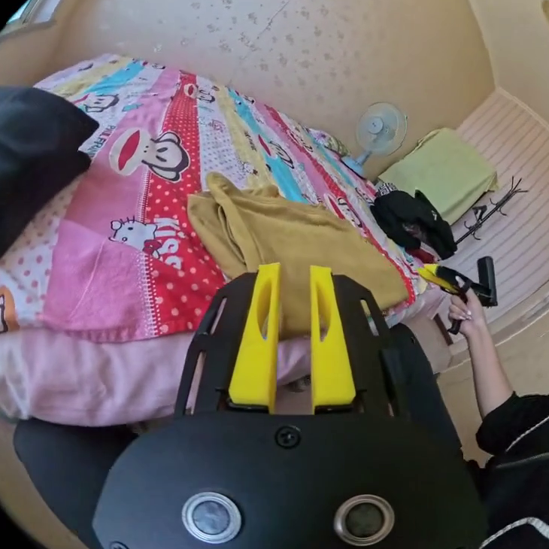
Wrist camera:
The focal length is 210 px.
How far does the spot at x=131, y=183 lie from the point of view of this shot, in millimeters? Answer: 332 mm.
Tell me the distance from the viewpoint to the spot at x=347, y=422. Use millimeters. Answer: 48 mm.
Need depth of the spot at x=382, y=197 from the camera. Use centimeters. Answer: 105.1 cm.
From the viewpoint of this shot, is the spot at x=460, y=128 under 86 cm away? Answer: Nope.
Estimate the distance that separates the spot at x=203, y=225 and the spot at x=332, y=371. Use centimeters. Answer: 32.6 cm.
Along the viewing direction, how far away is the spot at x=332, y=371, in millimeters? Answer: 69 mm.
